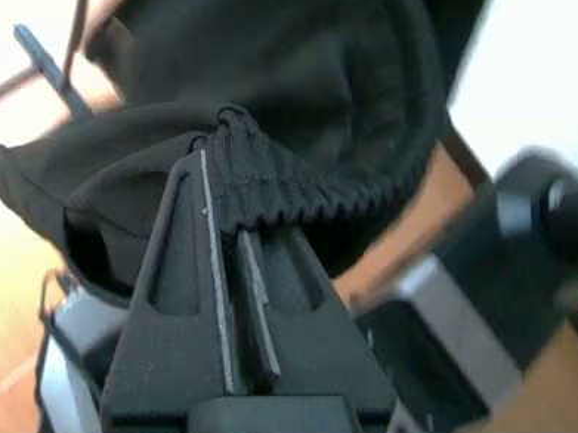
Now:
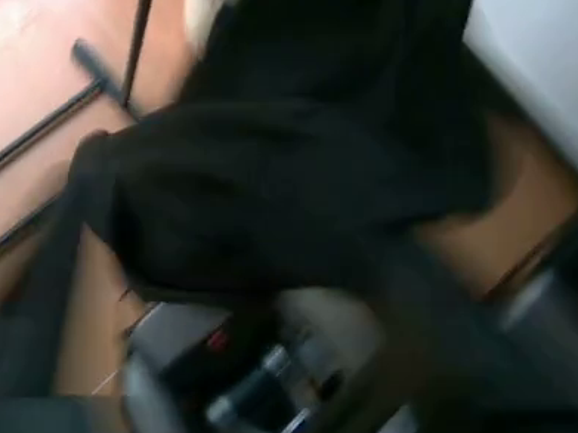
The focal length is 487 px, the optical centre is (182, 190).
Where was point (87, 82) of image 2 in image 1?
[28, 63]
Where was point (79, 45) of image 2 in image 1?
[19, 30]
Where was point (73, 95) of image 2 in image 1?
[12, 74]
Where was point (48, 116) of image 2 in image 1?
out of view
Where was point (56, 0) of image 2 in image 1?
out of view
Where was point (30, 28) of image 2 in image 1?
out of view
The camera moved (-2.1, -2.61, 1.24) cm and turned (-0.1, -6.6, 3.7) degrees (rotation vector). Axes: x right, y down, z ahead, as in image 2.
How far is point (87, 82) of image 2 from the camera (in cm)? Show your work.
Match in image 1: (28, 63)
Lens distortion: small
Without the rotation = (28, 63) rotated by (0.1, 6.6, -3.7) degrees = (80, 74)
Parallax in y = 74 − 82 = -8 px, too small to triangulate
Depth by eye ≈ 129.4 cm
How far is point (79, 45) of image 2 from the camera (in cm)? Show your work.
Match in image 1: (19, 30)
Lens distortion: small
Without the rotation = (19, 30) rotated by (0.1, 6.6, -3.7) degrees = (70, 43)
Parallax in x = 70 − 79 = -9 px, too small to triangulate
Depth by eye ≈ 128.0 cm
